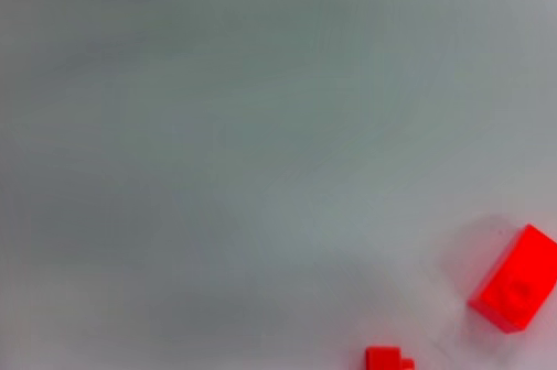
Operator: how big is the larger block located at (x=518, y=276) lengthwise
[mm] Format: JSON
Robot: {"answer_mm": 32}
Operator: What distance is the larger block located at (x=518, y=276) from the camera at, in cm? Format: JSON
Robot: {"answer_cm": 20.5}
